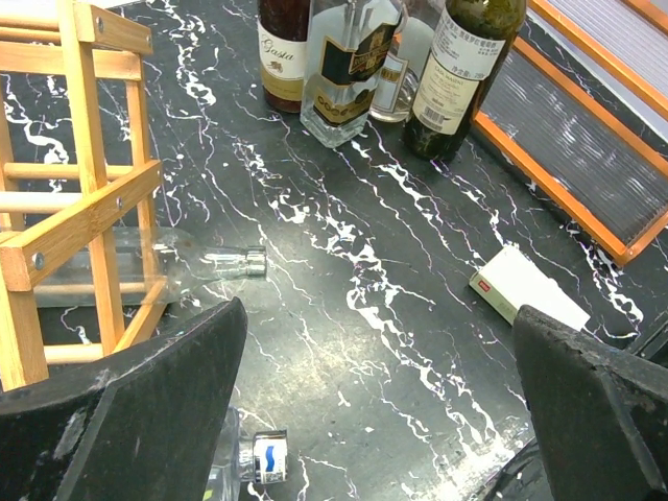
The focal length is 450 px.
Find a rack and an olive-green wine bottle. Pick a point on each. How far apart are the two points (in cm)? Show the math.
Rack: at (15, 258), depth ≈ 18.1 cm
Olive-green wine bottle: at (478, 26), depth ≈ 39.8 cm
Offset in the image plane ≈ 31.1 cm
Depth offset = 39.8 - 18.1 = 21.7 cm
Straight-line distance = √(offset in the image plane² + depth offset²) = √(31.1² + 21.7²) = 37.9 cm
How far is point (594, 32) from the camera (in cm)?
51.8
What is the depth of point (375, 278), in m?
0.468
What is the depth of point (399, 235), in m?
0.498
